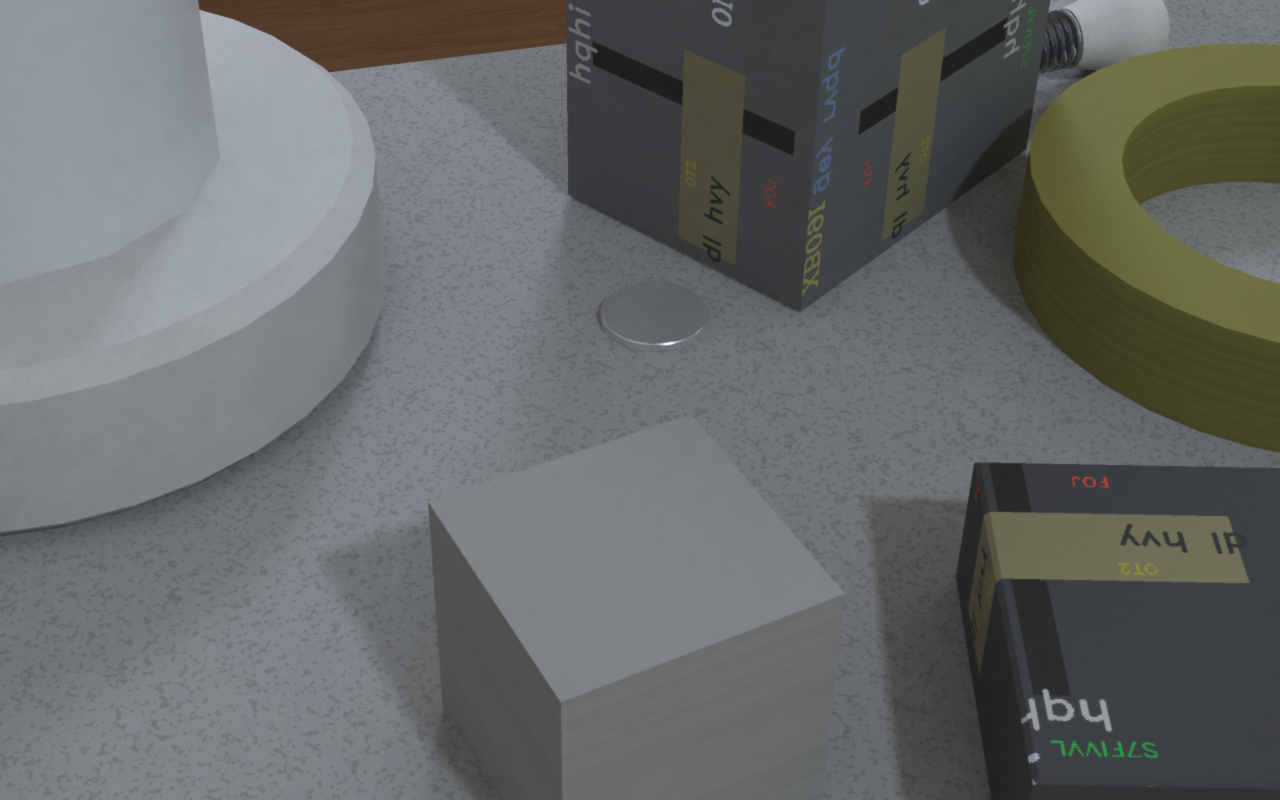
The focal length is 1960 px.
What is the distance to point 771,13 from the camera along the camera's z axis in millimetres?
357

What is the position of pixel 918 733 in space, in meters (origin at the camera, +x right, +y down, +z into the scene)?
(0.043, 0.052, 0.306)

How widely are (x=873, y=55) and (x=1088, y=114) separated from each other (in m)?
0.06

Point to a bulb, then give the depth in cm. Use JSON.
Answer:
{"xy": [1103, 33], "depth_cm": 45.1}

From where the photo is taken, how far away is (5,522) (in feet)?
1.09

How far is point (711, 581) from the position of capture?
10.60 inches

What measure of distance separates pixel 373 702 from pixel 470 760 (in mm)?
20

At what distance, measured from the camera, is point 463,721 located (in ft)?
0.98

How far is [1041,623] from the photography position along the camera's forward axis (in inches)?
11.27

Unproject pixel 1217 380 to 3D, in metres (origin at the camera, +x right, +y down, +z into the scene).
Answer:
(0.105, -0.004, 0.356)

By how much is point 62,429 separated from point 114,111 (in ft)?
0.18

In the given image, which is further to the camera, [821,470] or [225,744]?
[821,470]

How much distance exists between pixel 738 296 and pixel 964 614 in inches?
3.85

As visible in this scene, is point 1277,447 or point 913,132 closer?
point 1277,447

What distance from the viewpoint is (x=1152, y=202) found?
0.42 metres

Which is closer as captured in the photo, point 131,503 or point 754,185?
point 131,503

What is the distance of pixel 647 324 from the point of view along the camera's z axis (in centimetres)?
38.4

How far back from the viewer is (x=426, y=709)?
1.010 ft
